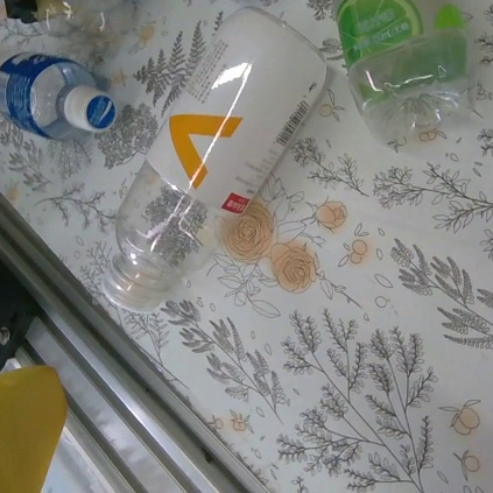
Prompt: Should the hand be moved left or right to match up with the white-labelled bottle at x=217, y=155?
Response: Left, judging by the image.

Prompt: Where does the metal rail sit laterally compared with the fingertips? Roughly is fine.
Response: Roughly 194 millimetres left.

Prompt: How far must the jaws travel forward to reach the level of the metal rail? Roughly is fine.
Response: Something like 245 millimetres.

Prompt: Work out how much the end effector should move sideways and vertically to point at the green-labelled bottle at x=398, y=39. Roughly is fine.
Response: 52 millimetres right and 56 millimetres up to line up with the green-labelled bottle at x=398, y=39.

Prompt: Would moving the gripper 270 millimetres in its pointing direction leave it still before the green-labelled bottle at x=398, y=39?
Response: No.

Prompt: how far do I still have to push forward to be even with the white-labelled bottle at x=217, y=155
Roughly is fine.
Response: I'd say 157 millimetres.

